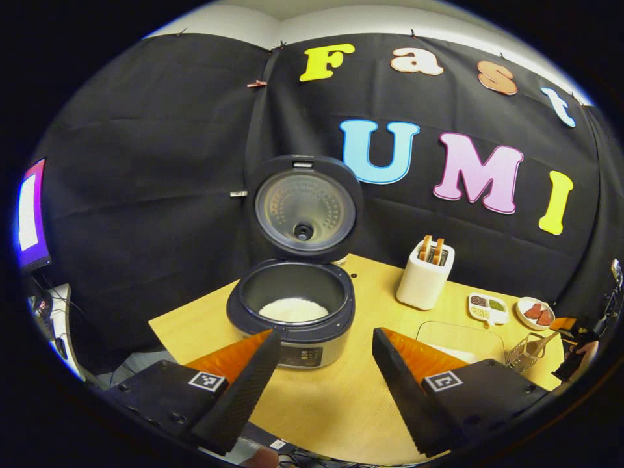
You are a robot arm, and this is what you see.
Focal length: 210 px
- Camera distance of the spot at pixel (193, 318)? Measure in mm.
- Somewhere near 437 mm.
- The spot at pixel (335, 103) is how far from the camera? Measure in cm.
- It's 75.6 cm away.
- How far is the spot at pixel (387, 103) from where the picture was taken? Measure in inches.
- 25.7 in from the camera.
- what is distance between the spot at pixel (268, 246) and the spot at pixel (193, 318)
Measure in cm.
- approx 30.5 cm
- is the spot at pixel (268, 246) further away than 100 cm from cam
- No.
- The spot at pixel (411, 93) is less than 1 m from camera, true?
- Yes.
